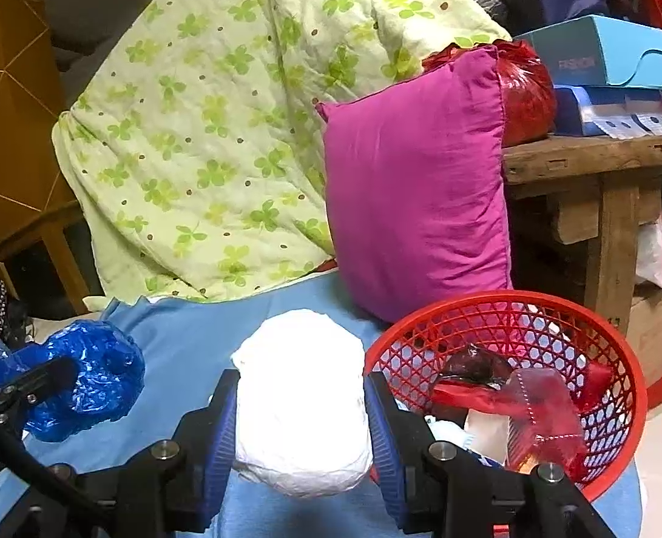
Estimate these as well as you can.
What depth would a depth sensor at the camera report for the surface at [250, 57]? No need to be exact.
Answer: approx. 104 centimeters
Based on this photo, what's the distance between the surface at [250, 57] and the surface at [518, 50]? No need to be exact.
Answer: approx. 90 centimeters
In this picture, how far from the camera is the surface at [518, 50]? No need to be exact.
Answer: approx. 41 centimeters
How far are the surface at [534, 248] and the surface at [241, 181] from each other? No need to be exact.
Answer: approx. 86 centimeters
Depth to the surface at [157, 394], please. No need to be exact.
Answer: approx. 60 centimeters
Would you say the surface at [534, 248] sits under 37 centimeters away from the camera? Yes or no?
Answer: no
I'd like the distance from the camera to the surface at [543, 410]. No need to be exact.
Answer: approx. 22 centimeters
